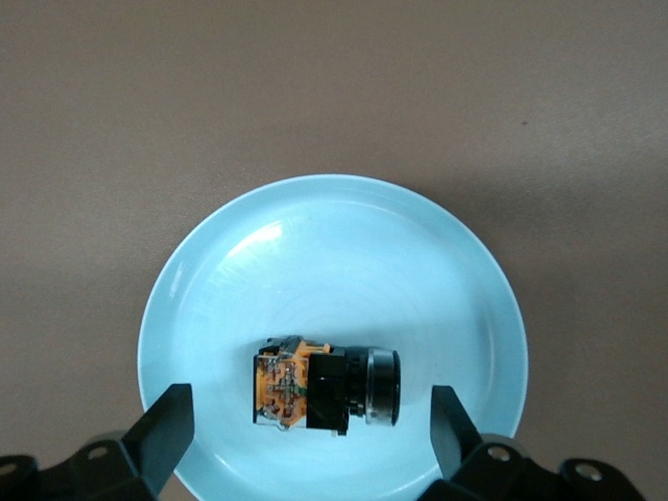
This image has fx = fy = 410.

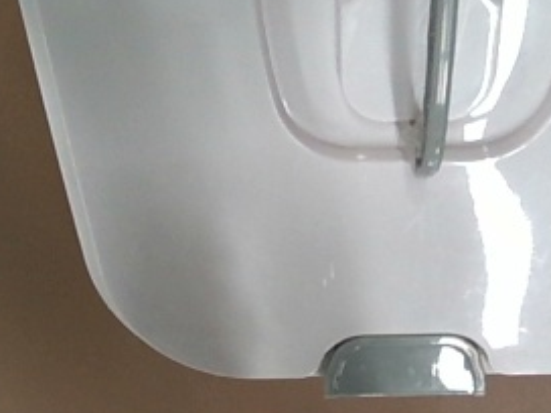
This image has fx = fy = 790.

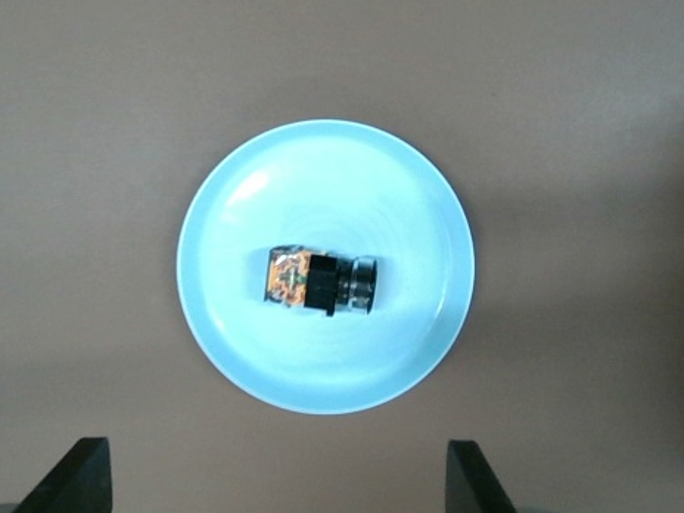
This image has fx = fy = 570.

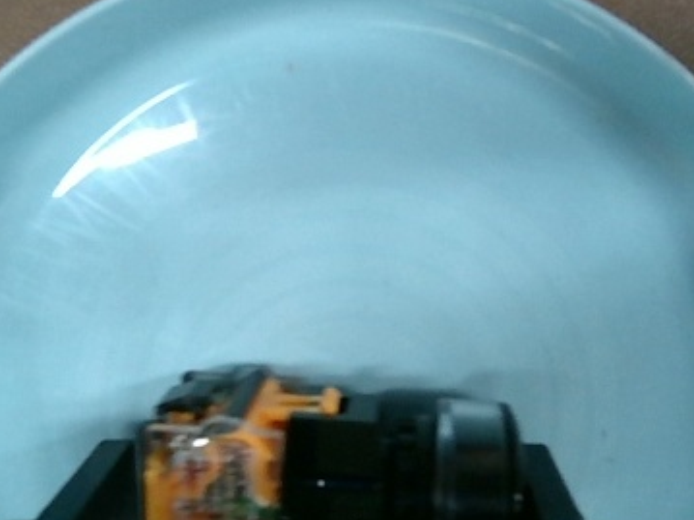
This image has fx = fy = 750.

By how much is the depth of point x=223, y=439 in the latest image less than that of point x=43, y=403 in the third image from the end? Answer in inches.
15.9 in
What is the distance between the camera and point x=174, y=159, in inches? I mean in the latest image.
5.7 in
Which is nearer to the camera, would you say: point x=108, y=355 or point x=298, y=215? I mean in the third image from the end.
point x=298, y=215
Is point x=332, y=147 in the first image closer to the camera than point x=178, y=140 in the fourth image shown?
no
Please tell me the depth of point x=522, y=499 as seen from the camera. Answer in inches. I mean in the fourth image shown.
5.5 in
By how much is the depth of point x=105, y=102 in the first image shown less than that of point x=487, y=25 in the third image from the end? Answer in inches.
1.4 in
